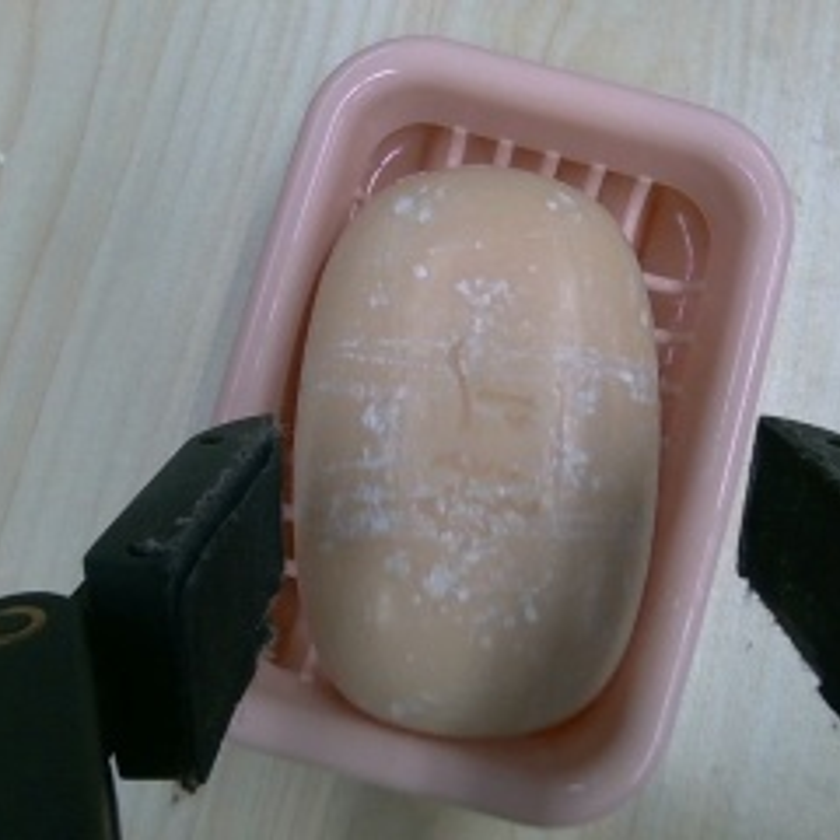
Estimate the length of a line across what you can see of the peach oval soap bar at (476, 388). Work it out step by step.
True span ≈ 8.8 cm
Edges: (476, 169), (476, 733)
Span in pixels = 733 - 169 = 564 px
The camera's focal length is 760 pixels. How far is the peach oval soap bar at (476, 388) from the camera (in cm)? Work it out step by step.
Distance from the camera = focal length × true span / span in pixels = 760 × 8.8 / 564 = 11.9 cm
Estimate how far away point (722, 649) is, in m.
0.153
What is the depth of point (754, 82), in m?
0.160
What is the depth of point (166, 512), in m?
0.072
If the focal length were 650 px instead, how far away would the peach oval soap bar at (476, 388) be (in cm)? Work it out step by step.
Distance from the camera = focal length × true span / span in pixels = 650 × 8.8 / 564 = 10.1 cm
